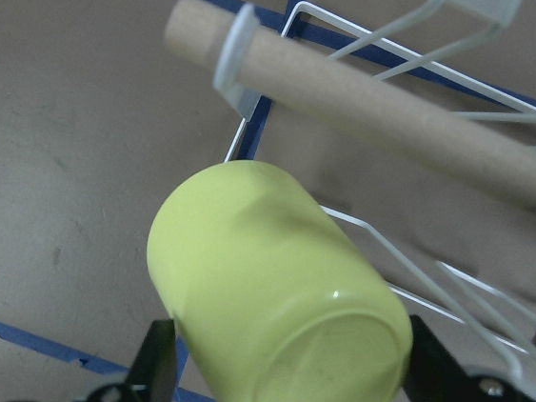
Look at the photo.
Question: Where's the cup at (268, 280) relative to you, gripper frame, all three ways?
Answer: left: 0.7 centimeters, then up: 3.5 centimeters, then back: 4.0 centimeters

